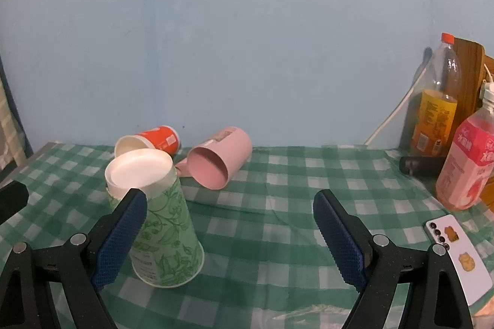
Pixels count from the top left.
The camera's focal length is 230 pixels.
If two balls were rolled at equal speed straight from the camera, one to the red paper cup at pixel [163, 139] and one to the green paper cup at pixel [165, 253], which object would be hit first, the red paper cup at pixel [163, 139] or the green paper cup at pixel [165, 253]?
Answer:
the green paper cup
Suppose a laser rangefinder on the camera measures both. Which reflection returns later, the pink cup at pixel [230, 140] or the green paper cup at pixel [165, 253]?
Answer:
the pink cup
